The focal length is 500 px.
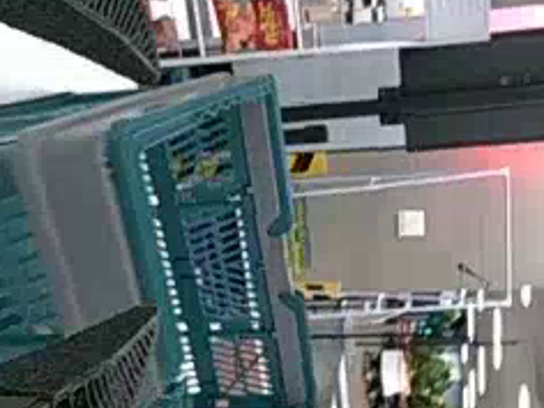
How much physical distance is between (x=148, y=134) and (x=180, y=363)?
0.456 ft

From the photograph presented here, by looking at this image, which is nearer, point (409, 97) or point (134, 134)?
point (134, 134)

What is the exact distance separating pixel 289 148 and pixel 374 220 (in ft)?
1.723

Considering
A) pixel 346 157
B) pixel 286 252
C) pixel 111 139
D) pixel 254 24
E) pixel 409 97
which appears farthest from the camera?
pixel 346 157

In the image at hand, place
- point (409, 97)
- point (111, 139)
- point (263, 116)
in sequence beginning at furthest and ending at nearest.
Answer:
point (409, 97)
point (263, 116)
point (111, 139)

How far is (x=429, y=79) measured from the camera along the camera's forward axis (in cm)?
140.2

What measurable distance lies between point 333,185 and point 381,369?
13.523 feet

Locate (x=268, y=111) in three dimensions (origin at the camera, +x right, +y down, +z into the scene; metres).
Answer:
(-0.002, -0.099, 0.540)

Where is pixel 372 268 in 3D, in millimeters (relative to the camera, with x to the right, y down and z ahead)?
(494, 316, 2404)

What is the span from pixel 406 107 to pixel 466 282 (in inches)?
48.55

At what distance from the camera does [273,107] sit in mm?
538

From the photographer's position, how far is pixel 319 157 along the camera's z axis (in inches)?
91.87

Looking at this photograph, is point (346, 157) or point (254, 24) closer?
point (254, 24)

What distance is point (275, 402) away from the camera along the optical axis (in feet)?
2.196

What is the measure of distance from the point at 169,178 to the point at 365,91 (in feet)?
5.683

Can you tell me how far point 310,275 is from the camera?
2.508 m

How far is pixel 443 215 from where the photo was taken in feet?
7.327

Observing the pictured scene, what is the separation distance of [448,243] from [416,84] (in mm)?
1087

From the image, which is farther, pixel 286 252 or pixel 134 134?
pixel 286 252

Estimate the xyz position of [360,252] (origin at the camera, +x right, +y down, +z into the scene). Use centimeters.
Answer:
(43.6, 23.5, 239.9)

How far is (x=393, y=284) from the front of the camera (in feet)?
7.860

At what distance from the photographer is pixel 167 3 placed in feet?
5.286

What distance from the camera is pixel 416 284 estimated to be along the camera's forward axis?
93.01 inches
